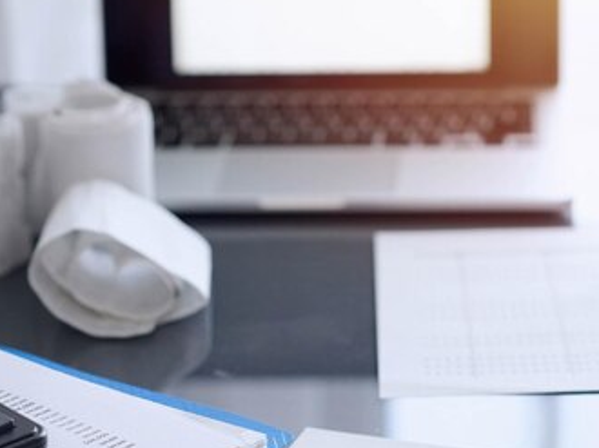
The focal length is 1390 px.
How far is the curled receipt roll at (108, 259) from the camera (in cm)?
90.3
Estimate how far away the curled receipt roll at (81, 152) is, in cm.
99.7
